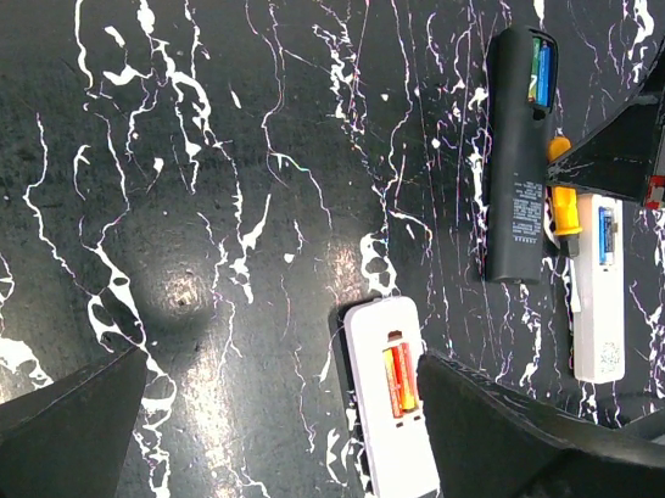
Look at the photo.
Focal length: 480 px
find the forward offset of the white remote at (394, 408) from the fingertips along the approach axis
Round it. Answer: 6 centimeters or so.
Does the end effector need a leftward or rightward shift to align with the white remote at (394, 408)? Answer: right
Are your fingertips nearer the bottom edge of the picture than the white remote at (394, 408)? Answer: No.
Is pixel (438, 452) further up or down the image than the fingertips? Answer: Pixel (438, 452) is further down in the image.
